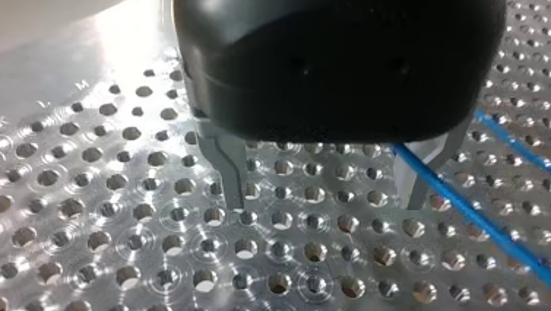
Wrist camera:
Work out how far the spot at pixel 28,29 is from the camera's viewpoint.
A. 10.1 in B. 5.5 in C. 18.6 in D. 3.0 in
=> A.
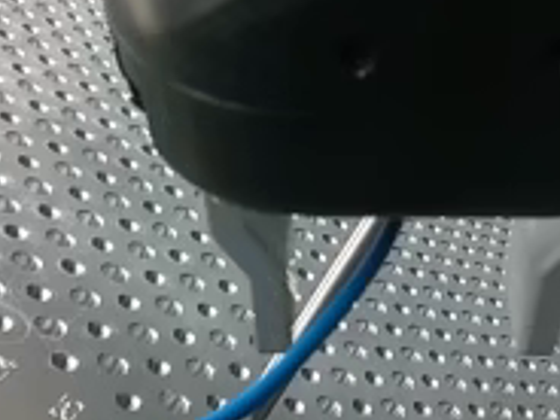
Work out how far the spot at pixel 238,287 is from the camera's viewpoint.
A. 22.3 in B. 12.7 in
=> B.
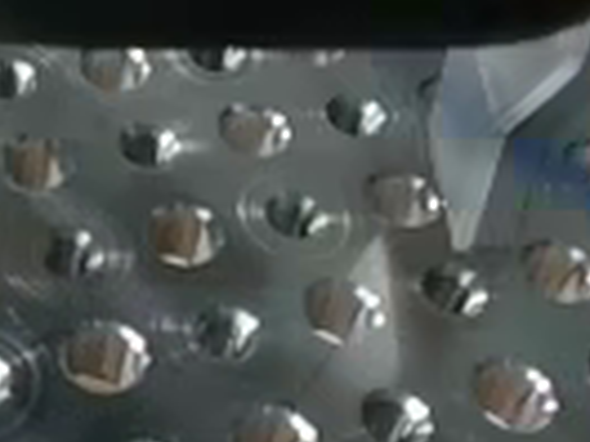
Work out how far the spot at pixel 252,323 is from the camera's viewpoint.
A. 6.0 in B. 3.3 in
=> A.
